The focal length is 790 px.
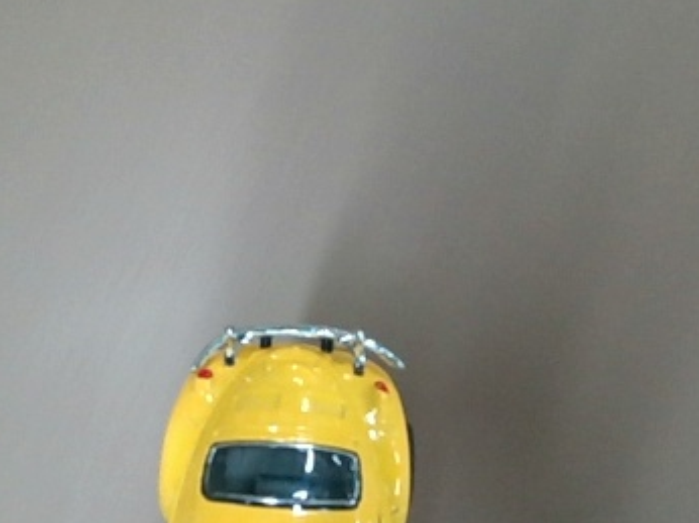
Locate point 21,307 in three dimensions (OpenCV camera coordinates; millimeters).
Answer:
(-120, 17, 281)

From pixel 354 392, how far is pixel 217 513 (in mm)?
35

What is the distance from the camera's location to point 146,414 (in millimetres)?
283

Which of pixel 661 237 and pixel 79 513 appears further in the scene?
pixel 661 237

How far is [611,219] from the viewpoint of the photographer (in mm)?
301

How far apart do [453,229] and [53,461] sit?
171 mm

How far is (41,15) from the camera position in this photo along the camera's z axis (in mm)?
285

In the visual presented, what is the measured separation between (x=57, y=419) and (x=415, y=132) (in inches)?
6.65

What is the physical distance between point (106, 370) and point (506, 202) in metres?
0.16

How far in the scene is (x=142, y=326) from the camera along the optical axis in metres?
0.28

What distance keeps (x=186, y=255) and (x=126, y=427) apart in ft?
0.22

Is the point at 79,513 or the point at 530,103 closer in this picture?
the point at 79,513

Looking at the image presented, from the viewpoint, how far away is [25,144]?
0.929ft

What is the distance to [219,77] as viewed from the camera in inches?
11.42

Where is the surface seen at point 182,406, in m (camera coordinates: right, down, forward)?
(-0.034, 0.030, 0.156)

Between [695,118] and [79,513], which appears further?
[695,118]

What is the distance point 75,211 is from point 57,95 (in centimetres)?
4.2

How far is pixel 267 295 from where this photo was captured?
28.9 cm

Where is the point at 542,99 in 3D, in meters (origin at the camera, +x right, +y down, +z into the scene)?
(0.071, -0.059, 0.300)

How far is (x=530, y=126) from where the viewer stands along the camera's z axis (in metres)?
0.30

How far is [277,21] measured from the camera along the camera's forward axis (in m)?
0.29
